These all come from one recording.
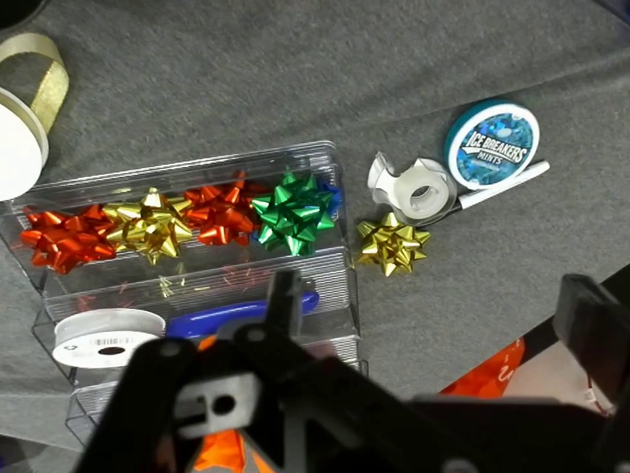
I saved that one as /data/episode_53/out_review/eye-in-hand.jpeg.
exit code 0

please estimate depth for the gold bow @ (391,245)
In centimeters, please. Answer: 42.9
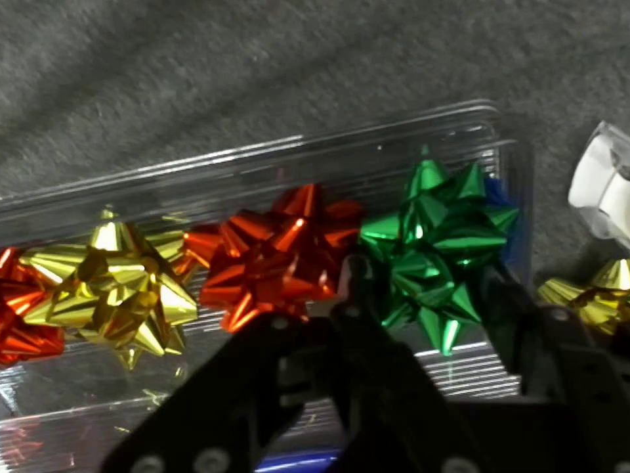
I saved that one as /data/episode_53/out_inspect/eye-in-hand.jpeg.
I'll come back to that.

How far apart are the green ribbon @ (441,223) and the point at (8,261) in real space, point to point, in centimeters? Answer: 16.1
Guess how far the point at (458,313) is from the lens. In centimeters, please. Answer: 15.1
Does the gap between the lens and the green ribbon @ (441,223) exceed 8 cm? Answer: yes
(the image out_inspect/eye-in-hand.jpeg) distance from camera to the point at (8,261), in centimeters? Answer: 19.0
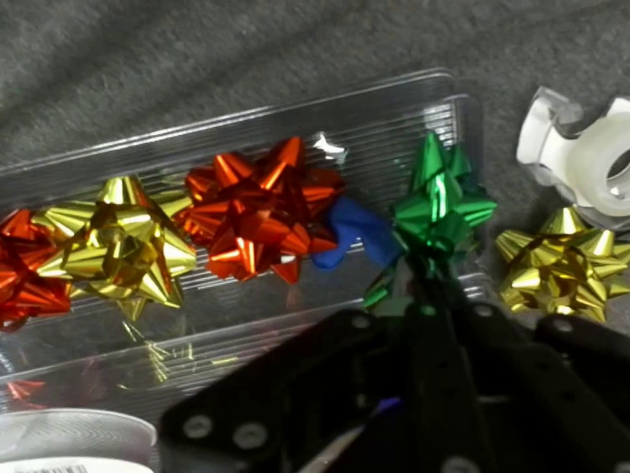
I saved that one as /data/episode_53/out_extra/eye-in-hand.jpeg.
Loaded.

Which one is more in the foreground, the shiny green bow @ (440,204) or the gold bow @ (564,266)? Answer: shiny green bow
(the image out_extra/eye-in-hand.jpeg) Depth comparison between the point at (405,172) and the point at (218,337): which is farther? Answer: point at (218,337)
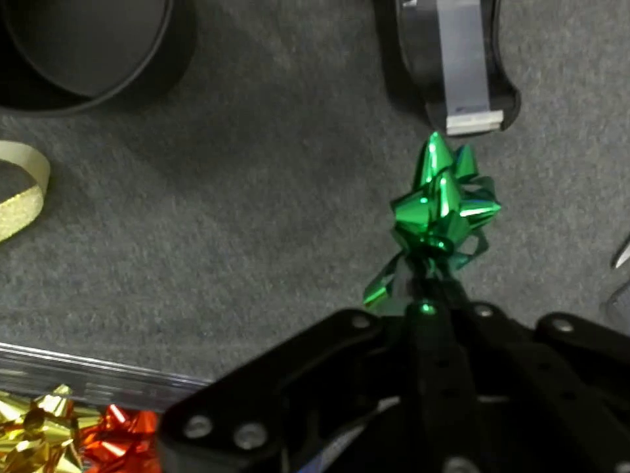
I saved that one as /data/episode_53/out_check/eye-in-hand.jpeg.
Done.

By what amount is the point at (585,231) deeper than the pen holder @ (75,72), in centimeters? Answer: 6.6
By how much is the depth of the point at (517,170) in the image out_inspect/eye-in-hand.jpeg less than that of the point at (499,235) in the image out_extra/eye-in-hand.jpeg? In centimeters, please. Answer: 5.5
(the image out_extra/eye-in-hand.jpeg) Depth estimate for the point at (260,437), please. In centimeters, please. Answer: 8.6
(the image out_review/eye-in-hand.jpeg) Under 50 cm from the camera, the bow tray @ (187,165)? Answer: yes
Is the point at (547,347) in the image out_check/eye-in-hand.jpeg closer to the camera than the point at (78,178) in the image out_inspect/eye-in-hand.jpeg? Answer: yes
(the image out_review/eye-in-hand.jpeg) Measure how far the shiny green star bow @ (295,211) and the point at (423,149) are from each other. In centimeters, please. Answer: 12.4
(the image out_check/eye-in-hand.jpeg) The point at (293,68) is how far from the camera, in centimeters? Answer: 25.0
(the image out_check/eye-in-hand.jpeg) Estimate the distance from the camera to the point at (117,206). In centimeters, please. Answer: 25.6
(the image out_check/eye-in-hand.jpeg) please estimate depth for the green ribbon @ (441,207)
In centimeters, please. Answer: 15.1
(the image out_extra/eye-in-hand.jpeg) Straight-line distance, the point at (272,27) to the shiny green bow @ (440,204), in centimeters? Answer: 9.7
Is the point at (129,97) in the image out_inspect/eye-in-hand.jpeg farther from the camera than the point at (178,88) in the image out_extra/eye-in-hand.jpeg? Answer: no
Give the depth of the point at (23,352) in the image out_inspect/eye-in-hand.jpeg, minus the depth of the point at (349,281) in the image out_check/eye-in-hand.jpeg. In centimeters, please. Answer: -9.2
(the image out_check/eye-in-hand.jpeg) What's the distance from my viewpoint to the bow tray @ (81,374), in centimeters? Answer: 27.1
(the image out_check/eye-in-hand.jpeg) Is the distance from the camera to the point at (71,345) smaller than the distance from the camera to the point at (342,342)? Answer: no
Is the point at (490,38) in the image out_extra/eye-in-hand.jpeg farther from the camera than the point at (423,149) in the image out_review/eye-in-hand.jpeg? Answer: no
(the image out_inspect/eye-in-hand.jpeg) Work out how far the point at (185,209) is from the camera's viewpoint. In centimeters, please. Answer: 18.9
